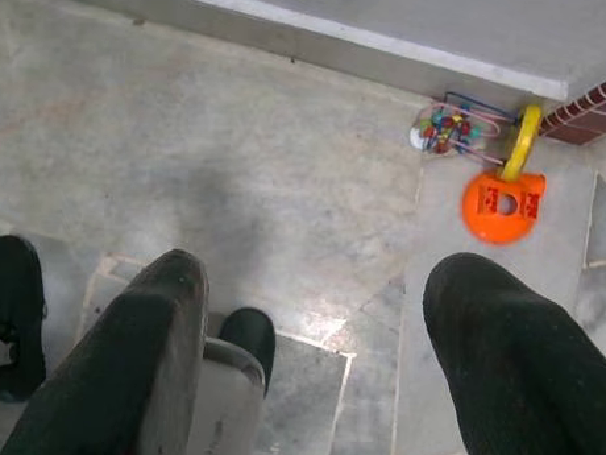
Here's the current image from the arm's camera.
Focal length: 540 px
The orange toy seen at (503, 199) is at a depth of 63 cm.
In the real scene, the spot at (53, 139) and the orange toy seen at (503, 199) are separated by 55 cm, point to point.
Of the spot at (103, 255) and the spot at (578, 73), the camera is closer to the spot at (578, 73).
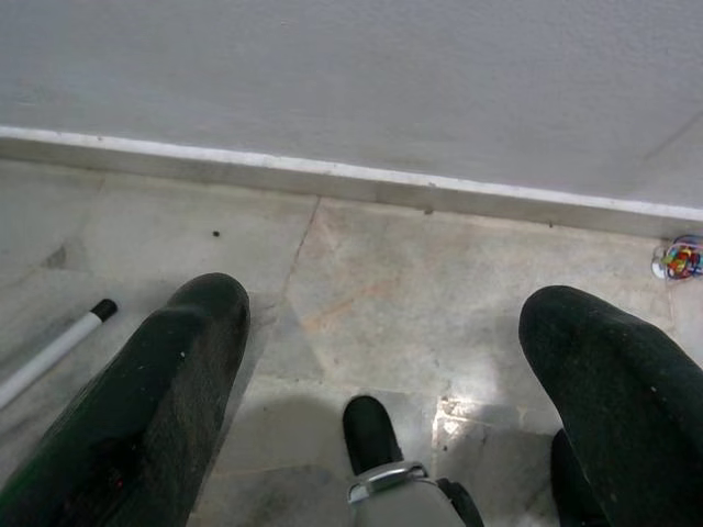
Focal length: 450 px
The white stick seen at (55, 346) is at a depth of 64 cm.
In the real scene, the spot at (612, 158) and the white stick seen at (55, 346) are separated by 79 cm, point to point.
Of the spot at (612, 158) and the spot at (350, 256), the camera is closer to the spot at (612, 158).
